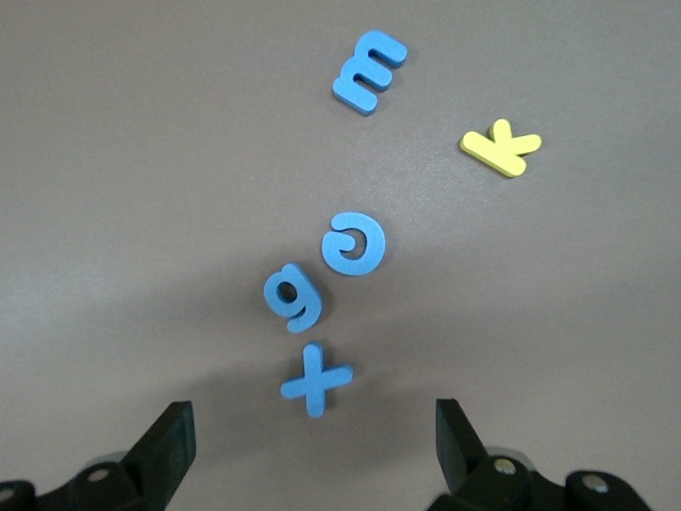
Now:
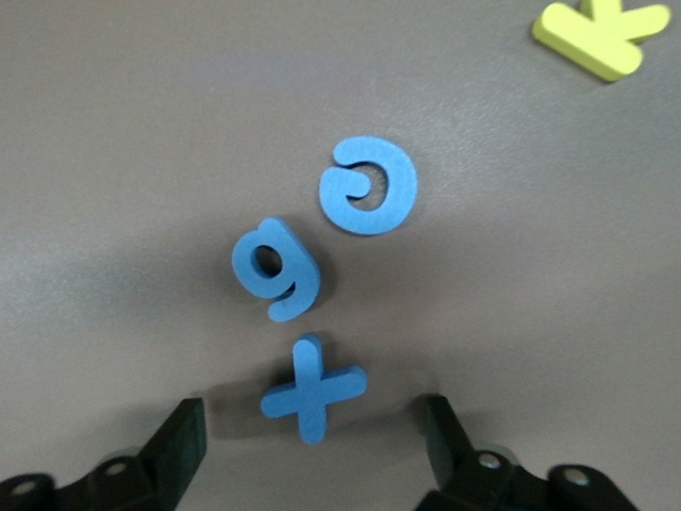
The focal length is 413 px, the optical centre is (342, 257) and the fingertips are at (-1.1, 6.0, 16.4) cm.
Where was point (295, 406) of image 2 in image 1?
[304, 390]
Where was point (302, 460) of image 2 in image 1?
[307, 427]
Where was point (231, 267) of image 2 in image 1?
[263, 296]
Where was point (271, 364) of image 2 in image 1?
[288, 361]
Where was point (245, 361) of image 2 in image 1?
[269, 359]
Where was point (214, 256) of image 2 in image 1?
[250, 288]
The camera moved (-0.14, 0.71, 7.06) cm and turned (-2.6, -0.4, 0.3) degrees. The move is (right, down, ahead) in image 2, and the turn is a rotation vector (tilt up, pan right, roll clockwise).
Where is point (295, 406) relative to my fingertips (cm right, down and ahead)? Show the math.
Match in image 1: (304, 390)
Lens distortion: small
Corrected for the turn = (304, 390) rotated by (2.6, 0.4, -0.3) degrees = (308, 370)
Disparity in y = 370 - 406 = -36 px
Pixels from centre = 370 - 257 = 113 px
Depth = (focal length * move down - pixels from centre * move ahead) / disparity = (413 * 0.71 - 113 * 7.06) / (-36) = (293.23 - 797.78) / (-36) = -504.55 / (-36) = 14.0 cm
Right of the camera = (x - centre x) * depth / focal length = (295 - 342) * 14.0 / 413 = -1.6 cm
Down from the camera = (y - centre y) * depth / focal length = (406 - 257) * 14.0 / 413 = 5.1 cm
Offset = (right, down, depth) - fingertips = (-1.6, 5.1, 14.0) - (-1.1, 6.0, 16.4) = (-0.5, -0.9, -2.4) cm
Between the fingers? maybe
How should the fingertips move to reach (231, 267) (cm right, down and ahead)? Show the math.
Match in image 1: (263, 296)
Lens distortion: small
Corrected for the turn = (263, 296) rotated by (2.6, 0.4, -0.3) degrees = (266, 278)
Disparity in x = 266 - 231 = 35 px
Pixels from centre = 266 - 342 = -76 px
Depth = (focal length * move right - pixels from centre * move ahead) / disparity = (413 * (-0.14) - (-76) * 7.06) / 35 = (-57.82 - (-536.56)) / 35 = 478.74 / 35 = 13.7 cm
Right of the camera = (x - centre x) * depth / focal length = (231 - 342) * 13.7 / 413 = -3.7 cm
Down from the camera = (y - centre y) * depth / focal length = (267 - 257) * 13.7 / 413 = 0.3 cm
Offset = (right, down, depth) - fingertips = (-3.7, 0.3, 13.7) - (-1.1, 6.0, 16.4) = (-2.6, -5.7, -2.7) cm
Between the fingers? no
